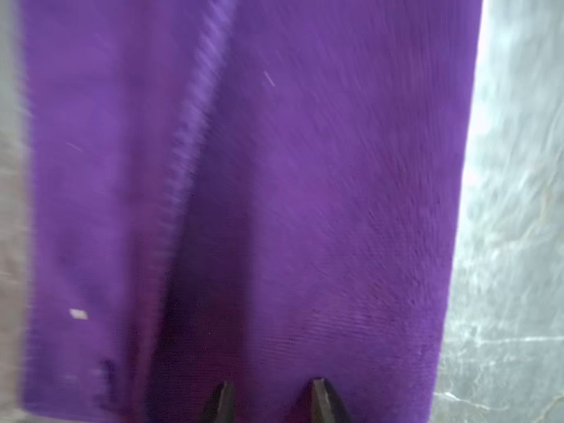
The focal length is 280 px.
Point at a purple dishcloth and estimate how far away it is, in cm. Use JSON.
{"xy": [249, 130], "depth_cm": 9.0}
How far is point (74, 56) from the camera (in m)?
0.102
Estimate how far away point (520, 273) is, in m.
0.089
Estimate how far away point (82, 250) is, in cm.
11.4
